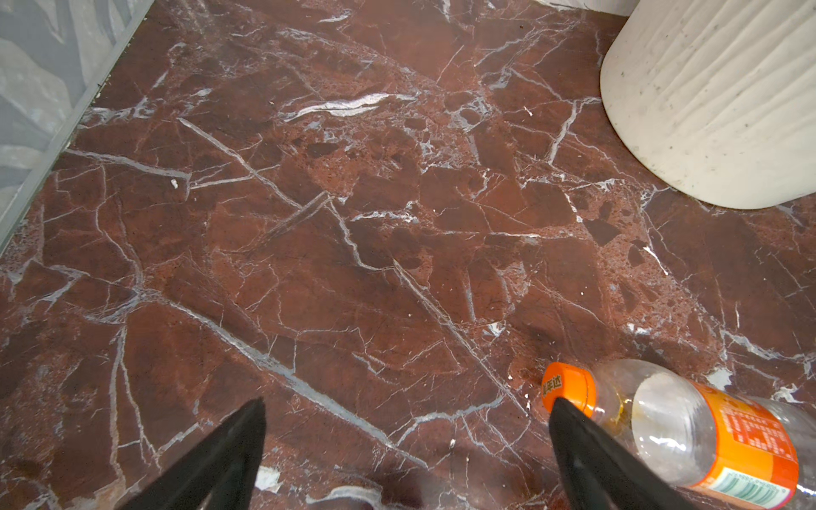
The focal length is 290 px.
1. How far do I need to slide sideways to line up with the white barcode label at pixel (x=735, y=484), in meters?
0.171 meters right or so.
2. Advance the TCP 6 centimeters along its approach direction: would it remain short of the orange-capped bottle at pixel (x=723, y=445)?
no
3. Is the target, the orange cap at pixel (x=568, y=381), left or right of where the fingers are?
Right, as far as I can tell.
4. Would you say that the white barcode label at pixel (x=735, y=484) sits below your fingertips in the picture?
Yes.
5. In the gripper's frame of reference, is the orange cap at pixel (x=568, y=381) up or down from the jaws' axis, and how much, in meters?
The TCP, moving up or down in the gripper frame to center on the orange cap at pixel (x=568, y=381), needs to go 0.051 meters down.
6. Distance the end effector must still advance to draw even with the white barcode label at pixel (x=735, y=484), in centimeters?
1.9 centimeters forward.
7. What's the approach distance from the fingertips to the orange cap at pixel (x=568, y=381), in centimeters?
That'd be 5.7 centimeters.
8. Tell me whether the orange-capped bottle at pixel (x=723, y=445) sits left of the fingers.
no
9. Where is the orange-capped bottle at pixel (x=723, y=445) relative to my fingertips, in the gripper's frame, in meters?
Shift 0.165 meters right, 0.061 meters down and 0.027 meters forward.
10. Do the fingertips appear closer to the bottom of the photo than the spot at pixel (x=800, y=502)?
No.
